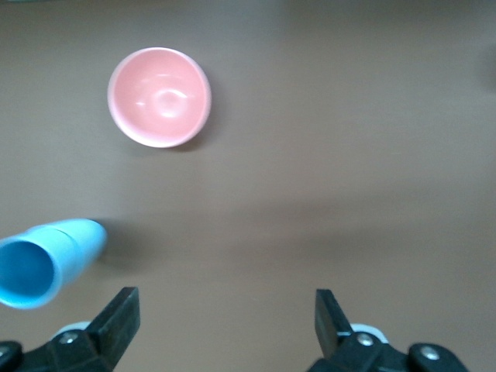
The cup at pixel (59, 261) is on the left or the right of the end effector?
Left
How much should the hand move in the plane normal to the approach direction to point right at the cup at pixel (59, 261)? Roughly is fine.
Left: 20 cm and down: 4 cm
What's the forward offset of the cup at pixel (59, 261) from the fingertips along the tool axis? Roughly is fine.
16 cm
